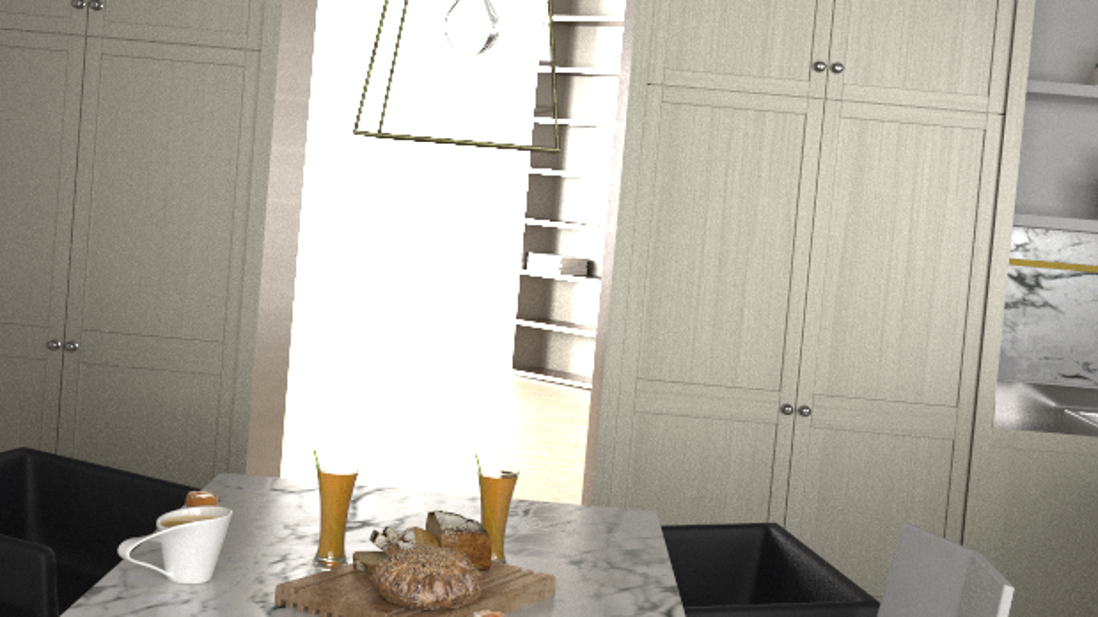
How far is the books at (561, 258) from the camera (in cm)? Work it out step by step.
Endpoints: (528, 263), (588, 259)
Actual span ≈ 35.3 cm
Span in pixels = √((588 - 528)² + (263 - 259)²) = 60 px
Focal length ≈ 1570 px
Depth = focal length × actual span / span in pixels = 1570 × 35.3 / 60 = 923.7 cm
